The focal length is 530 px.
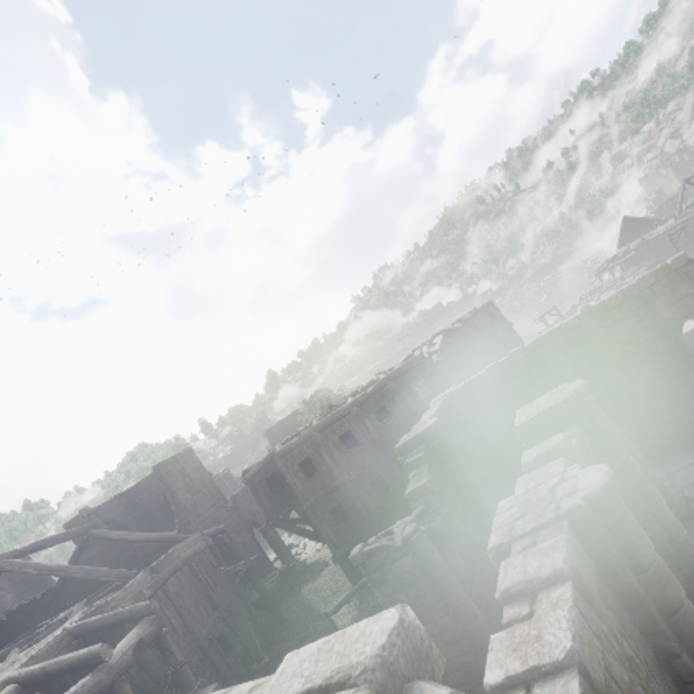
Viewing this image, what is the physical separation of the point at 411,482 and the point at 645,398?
9.68 m

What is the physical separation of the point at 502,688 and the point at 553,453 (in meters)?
4.53

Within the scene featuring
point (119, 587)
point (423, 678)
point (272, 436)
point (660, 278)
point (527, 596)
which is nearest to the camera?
point (423, 678)

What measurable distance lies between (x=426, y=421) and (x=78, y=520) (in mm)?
24366

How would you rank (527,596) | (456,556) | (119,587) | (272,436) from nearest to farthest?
(527,596) < (456,556) < (119,587) < (272,436)

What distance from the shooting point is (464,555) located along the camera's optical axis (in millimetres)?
14454

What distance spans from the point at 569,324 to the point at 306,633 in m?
17.6

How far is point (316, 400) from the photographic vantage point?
49003 millimetres

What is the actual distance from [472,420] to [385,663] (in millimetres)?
20163

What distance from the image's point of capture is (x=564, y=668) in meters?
3.59

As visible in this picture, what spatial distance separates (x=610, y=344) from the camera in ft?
61.2

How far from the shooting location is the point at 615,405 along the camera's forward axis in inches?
745

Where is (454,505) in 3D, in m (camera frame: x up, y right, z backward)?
(-4.97, 3.38, -15.84)

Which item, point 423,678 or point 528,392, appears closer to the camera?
point 423,678

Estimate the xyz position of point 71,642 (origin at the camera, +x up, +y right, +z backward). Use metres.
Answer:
(-8.20, -7.51, -14.93)

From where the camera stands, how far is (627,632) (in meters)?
5.02

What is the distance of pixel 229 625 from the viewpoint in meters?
21.9

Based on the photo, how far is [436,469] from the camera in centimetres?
1633

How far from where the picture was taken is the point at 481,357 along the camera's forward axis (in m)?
47.9

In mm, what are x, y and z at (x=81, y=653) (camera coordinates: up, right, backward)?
(-7302, -6205, -12761)

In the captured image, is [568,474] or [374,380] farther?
[374,380]

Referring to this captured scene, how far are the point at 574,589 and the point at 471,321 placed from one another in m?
44.9

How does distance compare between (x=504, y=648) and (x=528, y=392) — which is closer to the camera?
(x=504, y=648)
